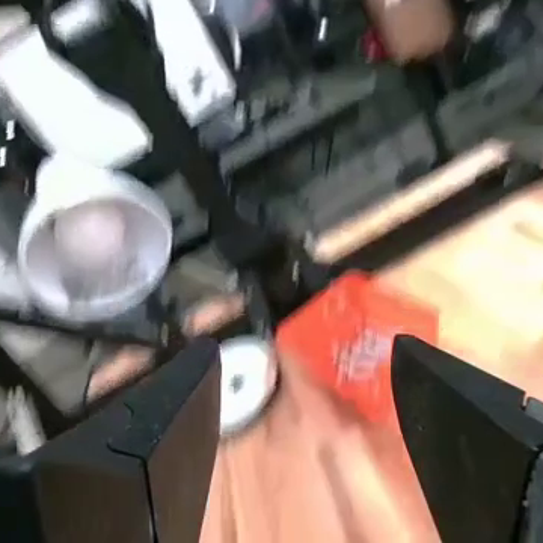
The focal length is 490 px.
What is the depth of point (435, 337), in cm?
43.9
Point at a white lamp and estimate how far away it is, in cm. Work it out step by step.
Location: (95, 231)
Endpoints: (72, 320), (116, 171)
Size in pixels = sqrt((116 - 72)^2 + (320 - 171)^2) = 155 px
Physical size ≈ 14.4 cm
Depth = focal length * physical size / size in pixels = 490 * 14.4 / 155 = 45.5 cm
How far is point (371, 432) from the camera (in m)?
0.441
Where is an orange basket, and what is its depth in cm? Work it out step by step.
Location: (337, 334)
Endpoints: (330, 387), (381, 288)
Size in pixels = sqrt((381 - 330)^2 + (387 - 288)^2) = 111 px
Physical size ≈ 11.8 cm
Depth = focal length * physical size / size in pixels = 490 * 11.8 / 111 = 52.1 cm
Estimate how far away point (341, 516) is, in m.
0.385
